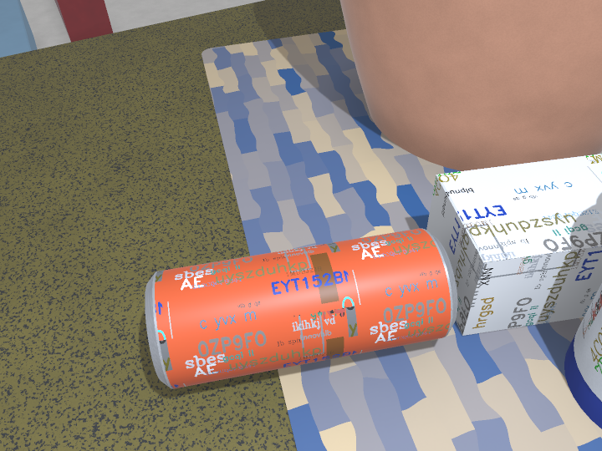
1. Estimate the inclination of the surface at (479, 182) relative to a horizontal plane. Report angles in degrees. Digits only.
0
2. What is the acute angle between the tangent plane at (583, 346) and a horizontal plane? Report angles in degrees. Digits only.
90
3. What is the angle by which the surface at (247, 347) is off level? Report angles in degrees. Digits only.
68
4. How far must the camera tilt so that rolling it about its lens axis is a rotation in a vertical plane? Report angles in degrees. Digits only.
43
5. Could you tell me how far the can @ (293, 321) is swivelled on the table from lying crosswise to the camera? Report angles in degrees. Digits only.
11
